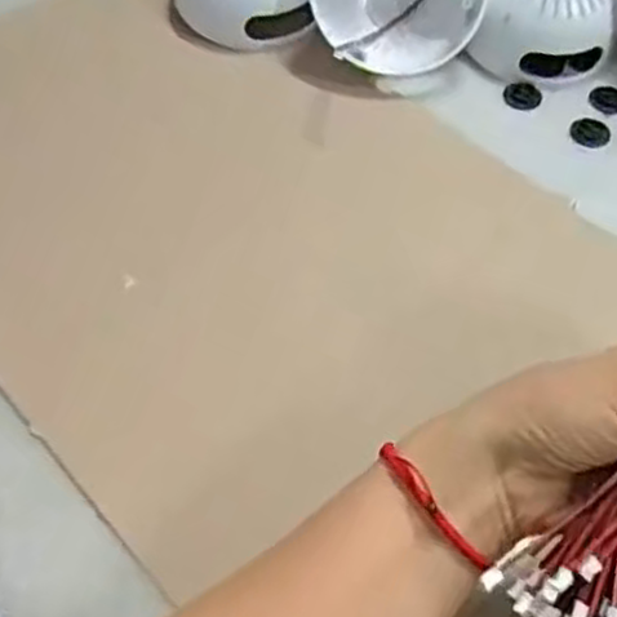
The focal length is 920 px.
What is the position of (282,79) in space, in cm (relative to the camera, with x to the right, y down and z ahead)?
(-1.8, -15.7, 63.0)

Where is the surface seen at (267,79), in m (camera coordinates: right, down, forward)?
(-0.028, -0.157, 0.629)

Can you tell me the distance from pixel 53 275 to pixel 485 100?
0.301 meters

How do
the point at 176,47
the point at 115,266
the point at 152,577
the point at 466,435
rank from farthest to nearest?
the point at 176,47, the point at 115,266, the point at 152,577, the point at 466,435

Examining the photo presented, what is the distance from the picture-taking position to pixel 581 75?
0.618m

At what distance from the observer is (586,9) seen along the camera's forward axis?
0.597 meters

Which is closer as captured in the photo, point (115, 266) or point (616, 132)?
point (115, 266)

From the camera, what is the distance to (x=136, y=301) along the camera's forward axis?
51.6cm

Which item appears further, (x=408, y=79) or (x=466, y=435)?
(x=408, y=79)

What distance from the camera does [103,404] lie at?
48.2cm

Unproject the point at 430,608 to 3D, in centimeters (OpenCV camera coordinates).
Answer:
(4.5, 11.0, 34.0)

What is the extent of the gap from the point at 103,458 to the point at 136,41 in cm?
31.7

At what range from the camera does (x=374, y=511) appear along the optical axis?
1.122 ft

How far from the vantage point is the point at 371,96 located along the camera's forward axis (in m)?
0.617

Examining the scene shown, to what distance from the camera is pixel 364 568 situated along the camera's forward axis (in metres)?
0.338

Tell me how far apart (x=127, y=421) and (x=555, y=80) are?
36.4 centimetres

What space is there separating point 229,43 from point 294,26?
4.7 centimetres

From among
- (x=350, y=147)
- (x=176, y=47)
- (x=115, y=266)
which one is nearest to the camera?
(x=115, y=266)

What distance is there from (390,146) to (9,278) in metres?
0.242

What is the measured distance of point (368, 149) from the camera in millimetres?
582

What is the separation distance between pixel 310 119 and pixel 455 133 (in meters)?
0.095

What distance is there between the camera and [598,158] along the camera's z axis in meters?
0.573
